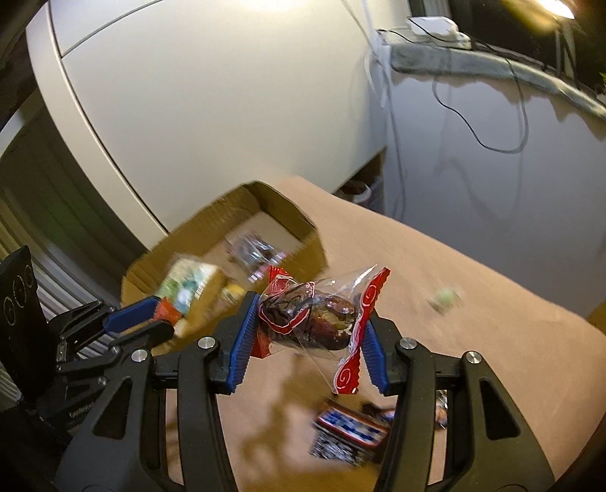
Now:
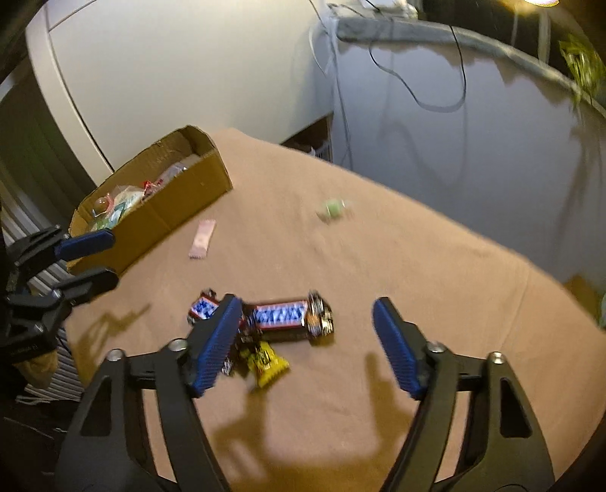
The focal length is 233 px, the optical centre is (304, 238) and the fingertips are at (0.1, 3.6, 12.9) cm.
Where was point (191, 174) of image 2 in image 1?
[292, 263]
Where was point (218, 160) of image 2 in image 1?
[319, 242]
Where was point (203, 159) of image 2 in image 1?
[306, 246]
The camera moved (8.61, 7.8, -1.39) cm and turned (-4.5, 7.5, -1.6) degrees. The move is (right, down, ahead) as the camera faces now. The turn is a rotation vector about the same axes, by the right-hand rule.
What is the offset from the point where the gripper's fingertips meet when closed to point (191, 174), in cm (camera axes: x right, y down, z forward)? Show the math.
Same point in image 1: (292, 263)
Lens distortion: too large to triangulate
Depth ≈ 23.6 cm
Right of the camera ≈ -12.9 cm
Down from the camera ≈ -7.3 cm
From the fingertips = (right, down, depth) - fingertips = (-12.9, -7.3, 23.6) - (0.1, 3.6, 12.9) = (-13.0, -10.9, 10.7) cm
Between the fingers? no
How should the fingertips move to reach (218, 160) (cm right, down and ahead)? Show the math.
Same point in image 1: (319, 242)
Lens distortion: too large to triangulate
Depth ≈ 25.3 cm
Right of the camera ≈ -10.3 cm
Down from the camera ≈ -9.3 cm
From the fingertips = (right, down, depth) - fingertips = (-10.3, -9.3, 25.3) - (0.1, 3.6, 12.9) = (-10.4, -12.9, 12.4) cm
Between the fingers? no
